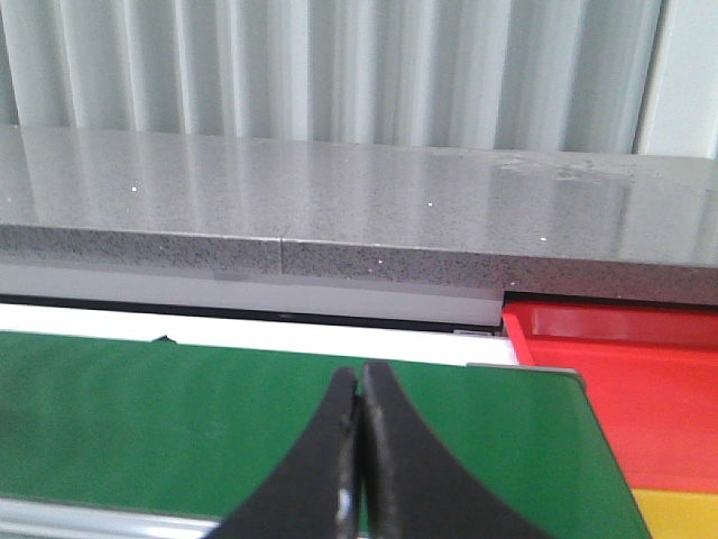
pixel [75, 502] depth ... 0.261 meters
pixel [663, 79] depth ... 0.923 meters
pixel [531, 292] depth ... 0.516 meters
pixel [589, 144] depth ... 0.983 meters
